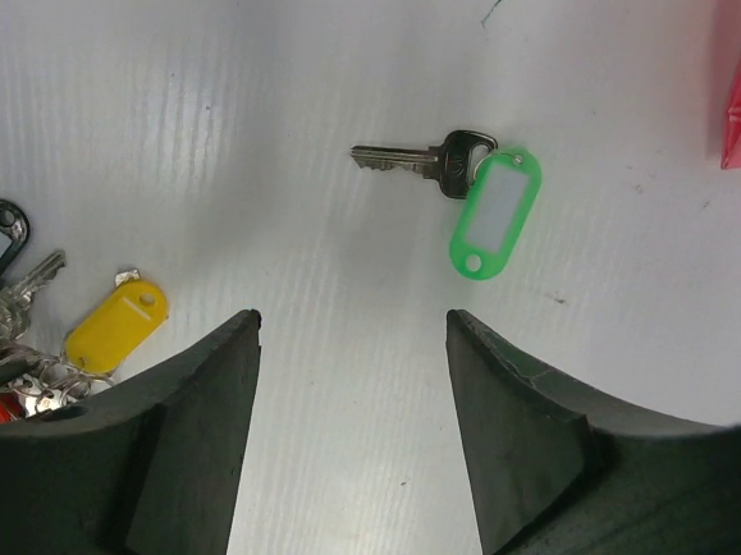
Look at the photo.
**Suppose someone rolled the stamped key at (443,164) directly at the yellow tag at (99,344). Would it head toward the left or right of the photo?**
left

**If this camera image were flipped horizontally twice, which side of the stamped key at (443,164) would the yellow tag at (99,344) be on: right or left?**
left

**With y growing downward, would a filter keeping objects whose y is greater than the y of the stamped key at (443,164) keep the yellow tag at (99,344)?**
yes

